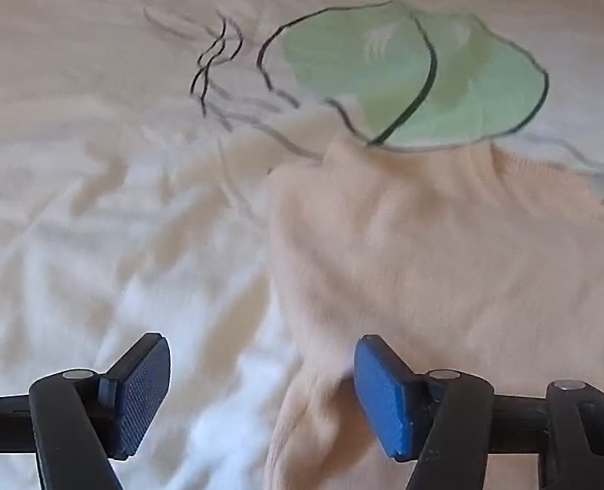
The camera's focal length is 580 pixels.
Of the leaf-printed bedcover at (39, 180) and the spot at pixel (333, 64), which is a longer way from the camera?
The spot at pixel (333, 64).

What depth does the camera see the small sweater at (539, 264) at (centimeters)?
26.5 centimeters.

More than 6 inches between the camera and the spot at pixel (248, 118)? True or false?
True.

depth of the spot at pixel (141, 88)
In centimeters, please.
35.0 centimeters.

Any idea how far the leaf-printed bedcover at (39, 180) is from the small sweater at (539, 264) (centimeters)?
25.1 centimeters.

